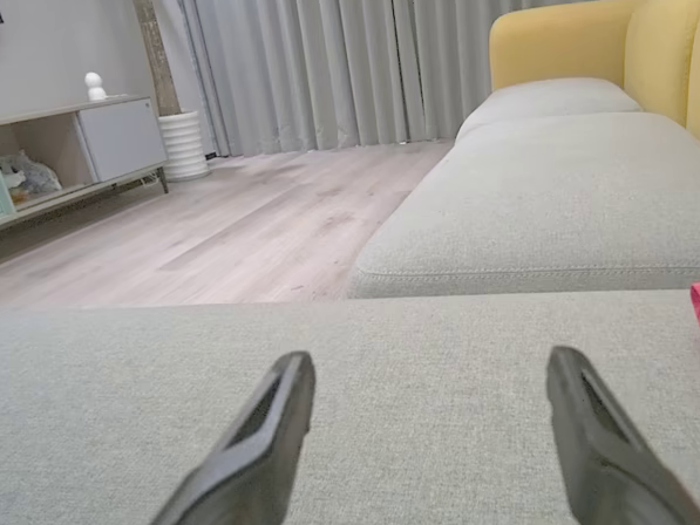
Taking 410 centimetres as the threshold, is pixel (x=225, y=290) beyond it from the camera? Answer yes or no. No.
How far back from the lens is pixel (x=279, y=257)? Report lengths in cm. 189.4 centimetres.
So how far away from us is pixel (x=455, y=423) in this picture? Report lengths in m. 0.287 metres.
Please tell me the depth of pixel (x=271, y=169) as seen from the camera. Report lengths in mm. 3537 millimetres.
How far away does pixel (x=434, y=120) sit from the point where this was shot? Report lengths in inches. 146.4 inches.
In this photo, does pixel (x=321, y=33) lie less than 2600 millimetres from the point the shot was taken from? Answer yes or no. No.
